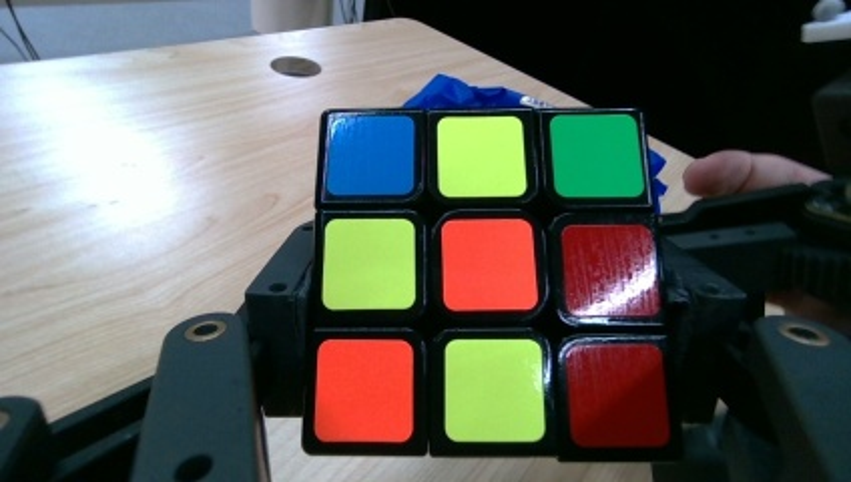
[request] What width must the gripper clear to close on the cube at (492, 276)? In m, please. No need to be exact. Use a full sentence.
[reply] The estimated width of the cube at (492, 276) is 0.06 m.
[request] What distance separates the cube at (492, 276) from the camera? In m, please. No need to be exact. Use a full sentence.
[reply] Looking through the camera, the cube at (492, 276) is about 0.08 m away.
